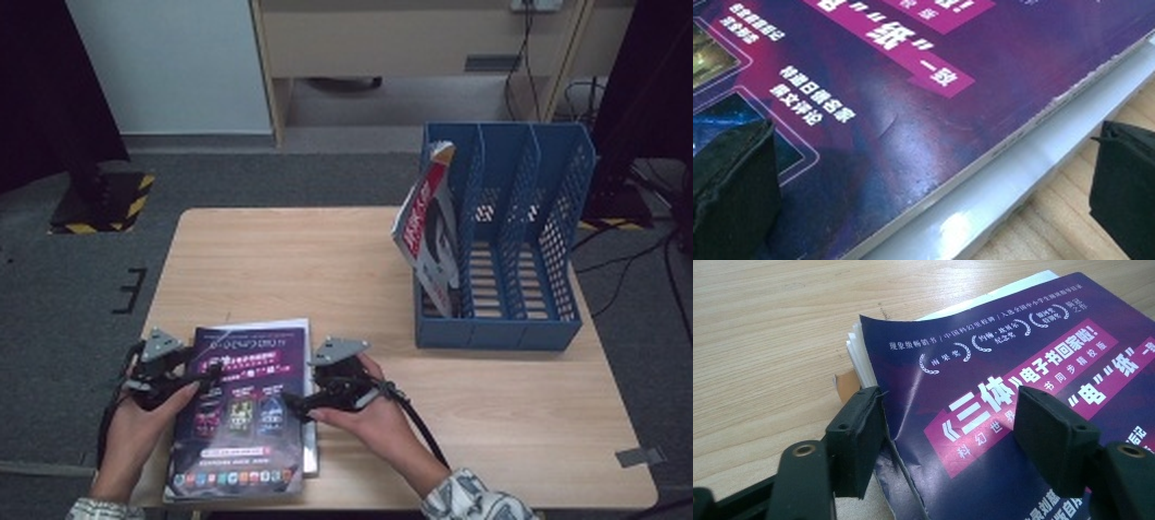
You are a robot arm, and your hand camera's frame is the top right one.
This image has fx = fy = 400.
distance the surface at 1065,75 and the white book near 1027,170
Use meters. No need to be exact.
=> 0.03
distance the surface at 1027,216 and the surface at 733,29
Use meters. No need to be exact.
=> 0.12
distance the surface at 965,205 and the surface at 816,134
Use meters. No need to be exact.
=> 0.05
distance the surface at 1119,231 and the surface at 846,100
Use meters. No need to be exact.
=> 0.08
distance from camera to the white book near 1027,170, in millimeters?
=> 118
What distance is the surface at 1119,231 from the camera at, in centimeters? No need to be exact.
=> 8
